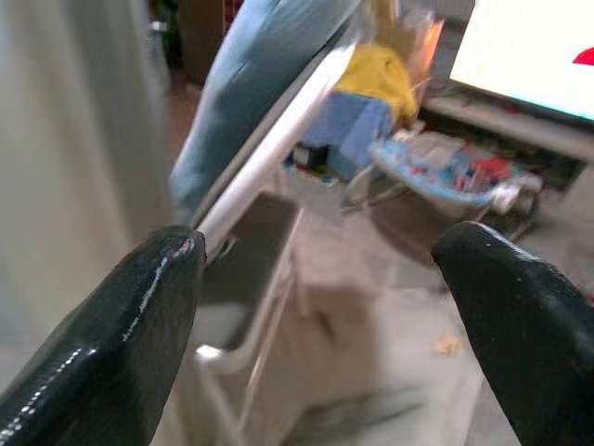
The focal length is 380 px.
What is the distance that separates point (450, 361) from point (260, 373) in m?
0.46

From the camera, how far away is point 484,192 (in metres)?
1.04

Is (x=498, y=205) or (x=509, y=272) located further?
(x=498, y=205)

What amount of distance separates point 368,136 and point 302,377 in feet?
2.43

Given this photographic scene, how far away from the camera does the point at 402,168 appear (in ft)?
3.71

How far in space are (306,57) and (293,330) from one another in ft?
2.50

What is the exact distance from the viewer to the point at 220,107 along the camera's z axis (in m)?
0.34

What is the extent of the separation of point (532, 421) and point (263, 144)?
0.22 metres

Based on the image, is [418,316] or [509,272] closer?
[509,272]

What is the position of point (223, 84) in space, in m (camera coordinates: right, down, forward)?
(-0.064, -0.117, 0.325)

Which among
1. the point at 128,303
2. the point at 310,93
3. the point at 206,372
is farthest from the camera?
the point at 206,372

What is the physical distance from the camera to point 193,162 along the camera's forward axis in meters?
0.38

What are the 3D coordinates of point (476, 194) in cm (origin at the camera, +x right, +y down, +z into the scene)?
(48.8, -6.8, 101.9)

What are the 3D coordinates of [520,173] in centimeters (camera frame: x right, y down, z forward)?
(67.7, -14.1, 113.4)

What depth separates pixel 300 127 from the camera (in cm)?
27.4

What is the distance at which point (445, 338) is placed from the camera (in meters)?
0.96

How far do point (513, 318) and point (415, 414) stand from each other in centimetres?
88.7

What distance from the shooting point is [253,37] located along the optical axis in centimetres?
30.0

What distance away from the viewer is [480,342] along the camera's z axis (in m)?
0.08

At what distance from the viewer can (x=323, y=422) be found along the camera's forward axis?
0.81 metres

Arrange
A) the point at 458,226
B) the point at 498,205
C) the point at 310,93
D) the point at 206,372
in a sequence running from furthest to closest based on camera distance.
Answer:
the point at 498,205
the point at 206,372
the point at 310,93
the point at 458,226

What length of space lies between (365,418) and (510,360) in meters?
0.85

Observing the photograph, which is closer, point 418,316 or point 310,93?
point 310,93
